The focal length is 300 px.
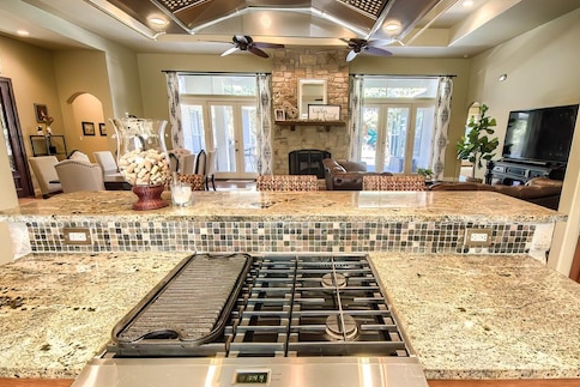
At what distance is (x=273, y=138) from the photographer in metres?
6.66

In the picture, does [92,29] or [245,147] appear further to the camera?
[245,147]

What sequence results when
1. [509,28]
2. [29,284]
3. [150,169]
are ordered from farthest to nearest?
1. [509,28]
2. [150,169]
3. [29,284]

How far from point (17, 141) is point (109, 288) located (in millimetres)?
6262

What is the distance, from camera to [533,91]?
13.6 feet

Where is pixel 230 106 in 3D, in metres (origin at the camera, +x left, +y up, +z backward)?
(1.31, 2.03, -7.16)

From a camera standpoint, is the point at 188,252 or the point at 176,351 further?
the point at 188,252

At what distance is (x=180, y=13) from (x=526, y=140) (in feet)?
15.9

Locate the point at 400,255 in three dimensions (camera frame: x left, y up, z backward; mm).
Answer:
(-430, -238, -1097)

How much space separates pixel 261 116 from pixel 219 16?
561 cm

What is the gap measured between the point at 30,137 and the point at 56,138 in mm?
503

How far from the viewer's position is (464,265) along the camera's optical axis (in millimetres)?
1010

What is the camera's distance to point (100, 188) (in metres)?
4.24

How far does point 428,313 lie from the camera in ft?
2.46

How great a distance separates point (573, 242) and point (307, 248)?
1.90 meters

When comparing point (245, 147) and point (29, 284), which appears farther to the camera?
point (245, 147)

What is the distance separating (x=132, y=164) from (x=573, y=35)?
5153 mm

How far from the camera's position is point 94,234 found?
1.23 metres

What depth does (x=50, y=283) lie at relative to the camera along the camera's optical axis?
1.01 m

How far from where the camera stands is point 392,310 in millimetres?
748

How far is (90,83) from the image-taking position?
6046 millimetres

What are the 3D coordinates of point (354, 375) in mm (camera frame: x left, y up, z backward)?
(-130, -359, -572)

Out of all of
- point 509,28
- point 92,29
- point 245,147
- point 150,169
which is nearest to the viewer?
point 150,169
